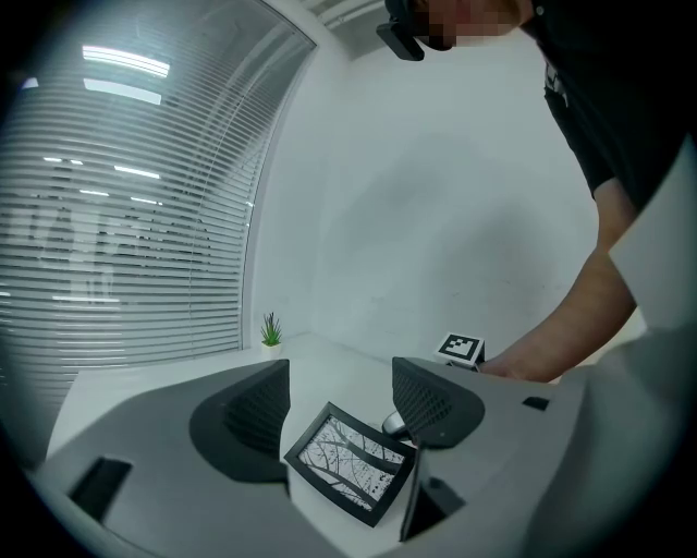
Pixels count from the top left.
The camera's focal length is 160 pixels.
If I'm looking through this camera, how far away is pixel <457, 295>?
approximately 442 mm
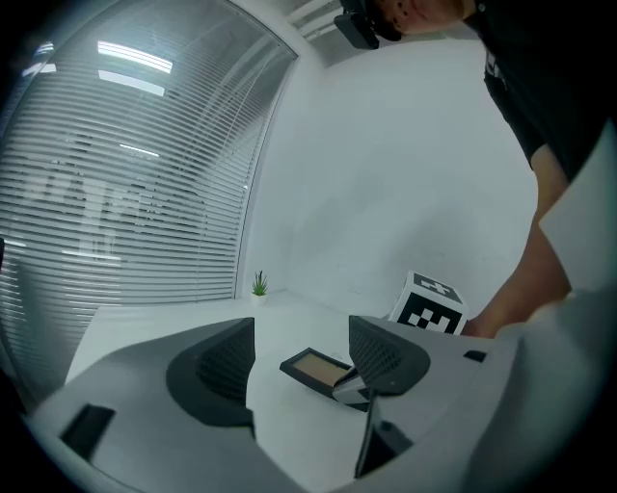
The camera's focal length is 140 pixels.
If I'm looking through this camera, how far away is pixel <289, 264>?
approximately 855 mm
